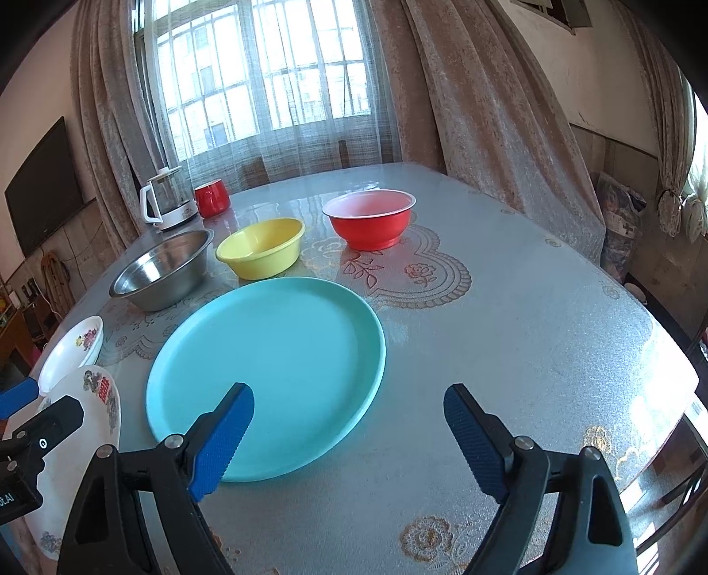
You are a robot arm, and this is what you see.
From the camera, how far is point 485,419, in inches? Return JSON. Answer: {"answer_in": 3.1}
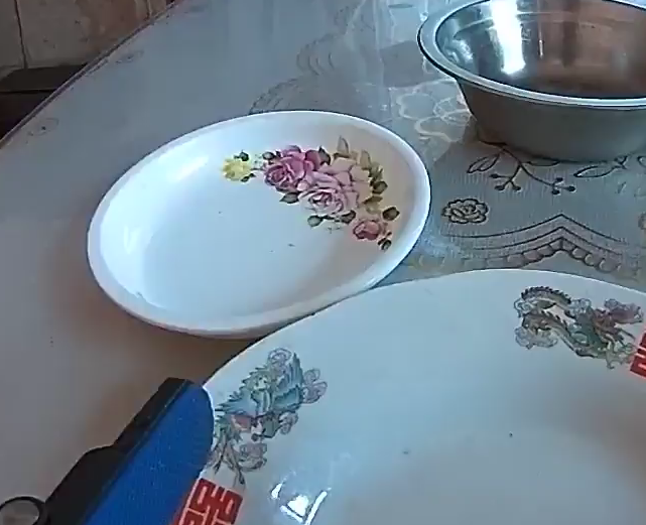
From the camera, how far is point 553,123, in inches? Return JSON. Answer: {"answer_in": 10.7}
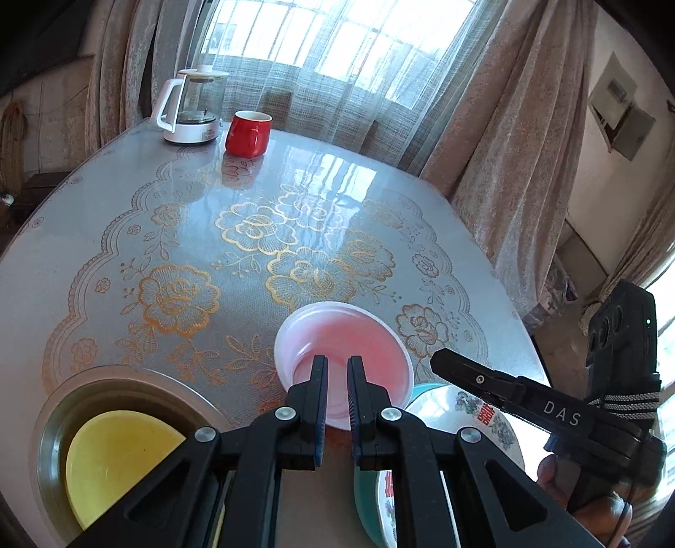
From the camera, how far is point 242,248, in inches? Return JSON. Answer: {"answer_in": 11.9}
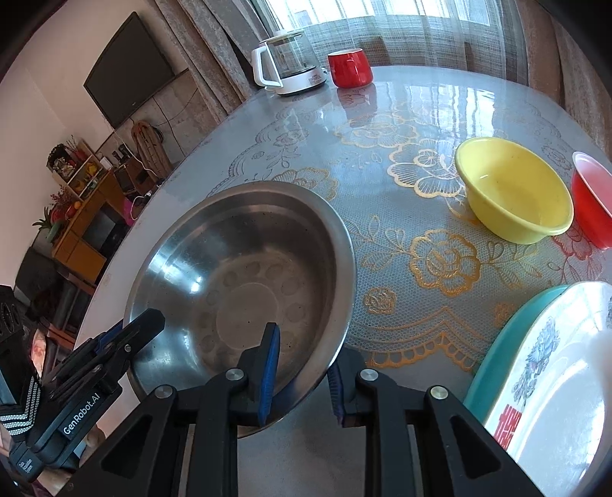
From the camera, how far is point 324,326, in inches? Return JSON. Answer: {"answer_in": 4.0}
